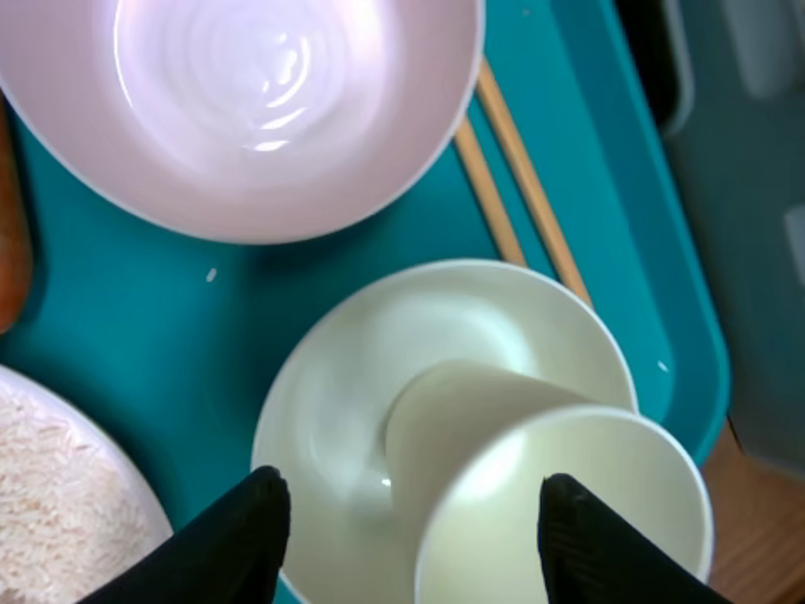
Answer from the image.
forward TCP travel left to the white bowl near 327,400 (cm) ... 8
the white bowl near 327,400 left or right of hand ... left
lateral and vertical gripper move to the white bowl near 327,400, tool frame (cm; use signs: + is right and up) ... (-3, -4)
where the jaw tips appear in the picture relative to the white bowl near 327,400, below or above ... below
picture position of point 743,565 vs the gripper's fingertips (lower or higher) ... lower
